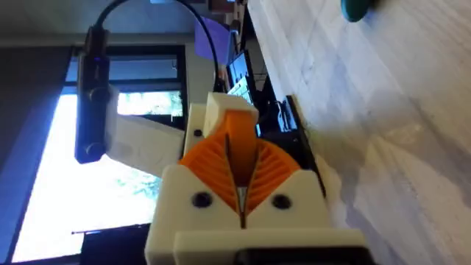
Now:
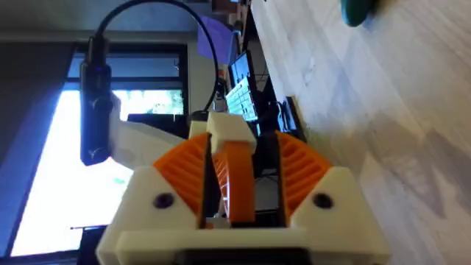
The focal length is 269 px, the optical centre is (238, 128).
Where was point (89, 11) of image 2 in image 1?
[85, 14]
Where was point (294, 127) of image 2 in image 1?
[294, 127]
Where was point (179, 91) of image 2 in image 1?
[178, 92]
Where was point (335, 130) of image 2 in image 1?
[336, 129]
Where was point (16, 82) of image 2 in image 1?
[14, 88]
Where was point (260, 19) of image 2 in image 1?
[258, 18]
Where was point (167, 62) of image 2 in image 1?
[165, 63]
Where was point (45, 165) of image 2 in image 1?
[45, 170]
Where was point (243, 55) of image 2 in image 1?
[241, 55]
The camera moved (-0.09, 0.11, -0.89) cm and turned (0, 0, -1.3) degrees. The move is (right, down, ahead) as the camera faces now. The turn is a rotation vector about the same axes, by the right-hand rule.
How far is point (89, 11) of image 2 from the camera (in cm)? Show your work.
In image 1: (85, 14)
Lens distortion: small
Corrected for the turn = (85, 14) rotated by (0, 0, 1.3) degrees = (88, 11)
Shift in x = 88 - 89 = -1 px, too small to triangulate
Estimated depth: about 278.3 cm
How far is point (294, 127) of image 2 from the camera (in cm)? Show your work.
In image 1: (294, 127)
Lens distortion: small
Corrected for the turn = (294, 127) rotated by (0, 0, 1.3) degrees = (294, 128)
Shift in y = 128 - 127 = 1 px, too small to triangulate
Estimated depth: about 47.2 cm
